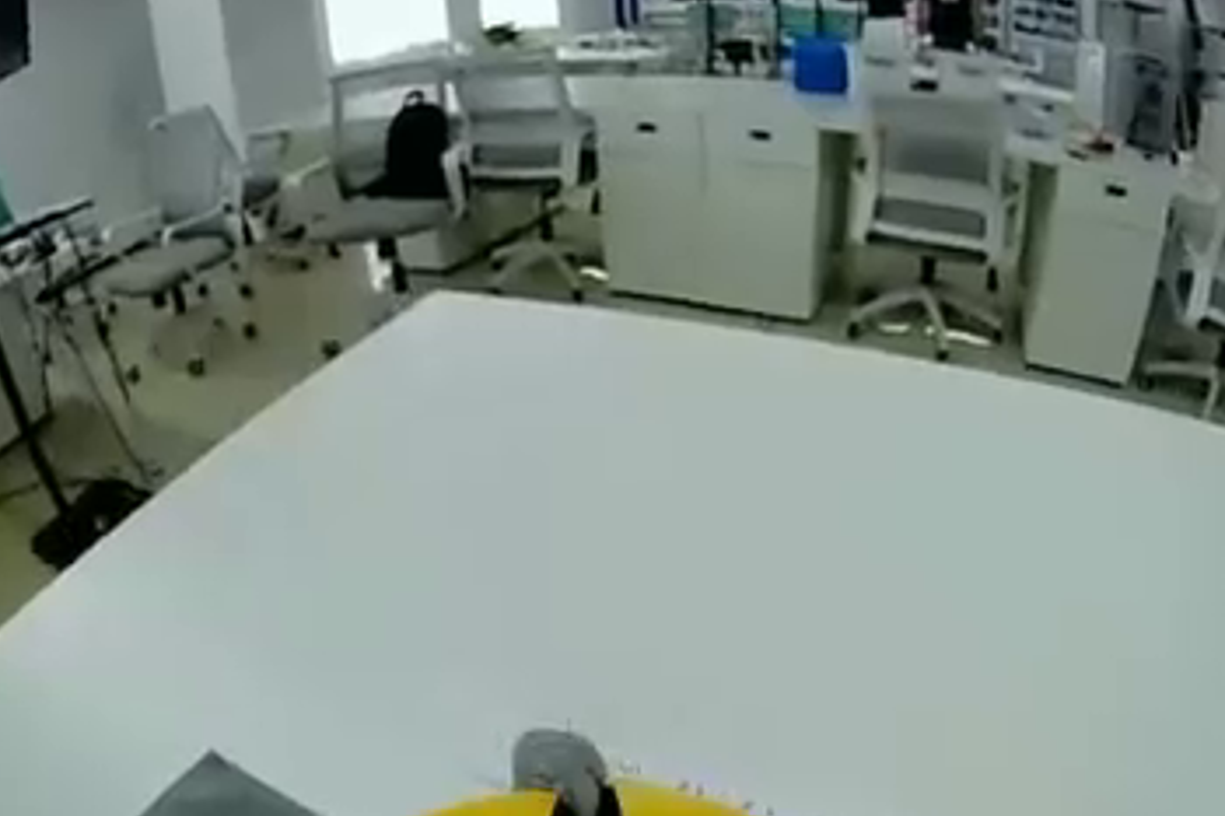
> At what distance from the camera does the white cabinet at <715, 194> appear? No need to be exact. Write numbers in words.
Ninety-five inches.
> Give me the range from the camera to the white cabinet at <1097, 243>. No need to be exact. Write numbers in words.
Seventy-three inches.
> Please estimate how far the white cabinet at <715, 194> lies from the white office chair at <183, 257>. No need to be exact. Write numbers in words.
Eighty-one inches.
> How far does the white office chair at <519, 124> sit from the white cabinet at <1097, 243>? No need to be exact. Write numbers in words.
Eighty-one inches.
